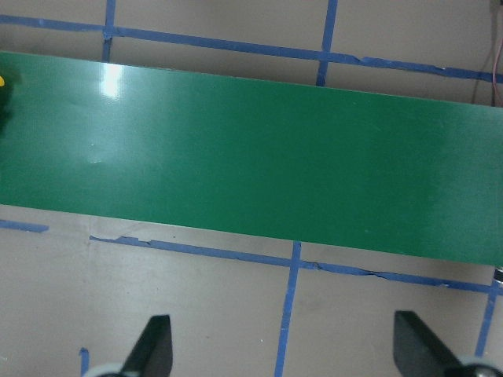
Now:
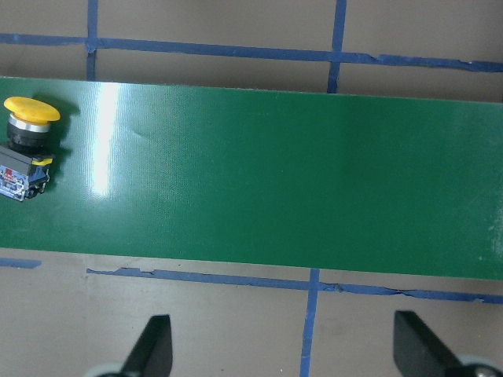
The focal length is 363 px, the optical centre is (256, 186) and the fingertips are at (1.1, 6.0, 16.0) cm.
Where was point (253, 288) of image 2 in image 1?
[240, 262]
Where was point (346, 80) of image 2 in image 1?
[333, 77]
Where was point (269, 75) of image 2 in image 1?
[265, 68]
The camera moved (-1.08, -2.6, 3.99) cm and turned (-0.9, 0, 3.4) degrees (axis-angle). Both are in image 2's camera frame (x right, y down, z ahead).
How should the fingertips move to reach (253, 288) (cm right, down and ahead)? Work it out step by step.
Match in image 1: (240, 262)
Lens distortion: small
Without the rotation = (240, 262) rotated by (0.9, 0, -3.4) degrees = (244, 257)
Shift in y = 257 - 288 = -31 px
Pixels from centre = 257 - 186 = 71 px
Depth = (focal length · move down - pixels from centre · move ahead) / shift = (363 · (-2.6) - 71 · 3.99) / (-31) = (-943.8 - 283.29) / (-31) = -1227.09 / (-31) = 39.6 cm
Right of the camera = (x - centre x) · depth / focal length = (253 - 256) · 39.6 / 363 = -0.3 cm
Down from the camera = (y - centre y) · depth / focal length = (288 - 186) · 39.6 / 363 = 11.1 cm
Offset = (right, down, depth) - fingertips = (-0.3, 11.1, 39.6) - (1.1, 6.0, 16.0) = (-1.4, 5.1, 23.6) cm
Would closing now pinch that exact spot? no
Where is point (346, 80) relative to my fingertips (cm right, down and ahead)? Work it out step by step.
Match in image 1: (333, 77)
Lens distortion: small
Without the rotation = (333, 77) rotated by (0.9, 0, -3.4) degrees = (327, 66)
Shift in x = 327 - 346 = -19 px
Pixels from centre = 327 - 256 = 71 px
Depth = (focal length · move right - pixels from centre · move ahead) / shift = (363 · (-1.08) - 71 · 3.99) / (-19) = (-392.04 - 283.29) / (-19) = -675.33 / (-19) = 35.5 cm
Right of the camera = (x - centre x) · depth / focal length = (346 - 256) · 35.5 / 363 = 8.8 cm
Down from the camera = (y - centre y) · depth / focal length = (80 - 186) · 35.5 / 363 = -10.4 cm
Offset = (right, down, depth) - fingertips = (8.8, -10.4, 35.5) - (1.1, 6.0, 16.0) = (7.7, -16.4, 19.5) cm
Would closing now pinch that exact spot? no
